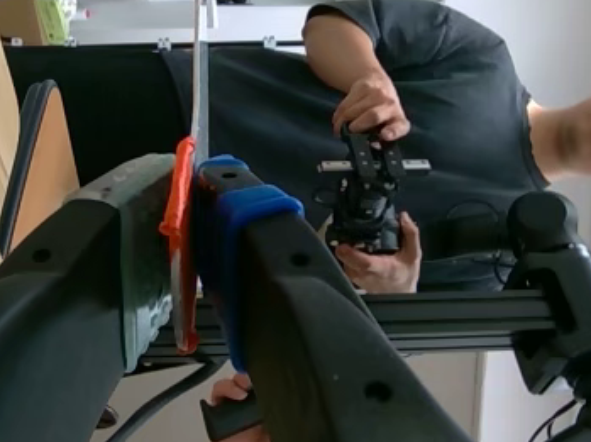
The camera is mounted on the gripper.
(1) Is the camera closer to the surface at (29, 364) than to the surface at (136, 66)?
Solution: yes
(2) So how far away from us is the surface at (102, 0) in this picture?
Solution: about 2.311 m
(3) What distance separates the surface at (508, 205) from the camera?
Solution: about 1.109 m
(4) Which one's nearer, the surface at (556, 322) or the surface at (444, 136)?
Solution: the surface at (556, 322)
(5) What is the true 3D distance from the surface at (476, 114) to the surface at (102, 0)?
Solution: about 1.695 m
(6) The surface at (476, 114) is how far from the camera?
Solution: about 1.089 m
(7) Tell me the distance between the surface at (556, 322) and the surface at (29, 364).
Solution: about 0.929 m
